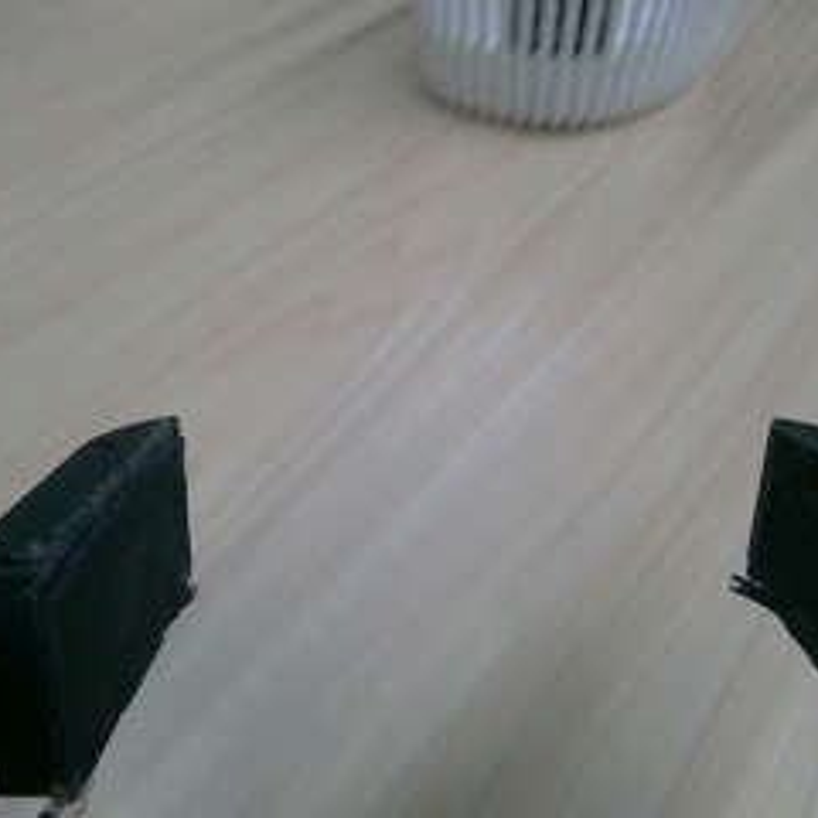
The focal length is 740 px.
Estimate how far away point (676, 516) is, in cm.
18.3
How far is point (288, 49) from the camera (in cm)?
34.9
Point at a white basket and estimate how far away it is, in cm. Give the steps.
Location: (547, 63)
Endpoints: (424, 63), (707, 63)
Size in pixels = 707 - 424 = 283 px
Real size ~ 11.4 cm
Depth = focal length * real size / size in pixels = 740 * 11.4 / 283 = 29.8 cm
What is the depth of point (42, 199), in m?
0.275
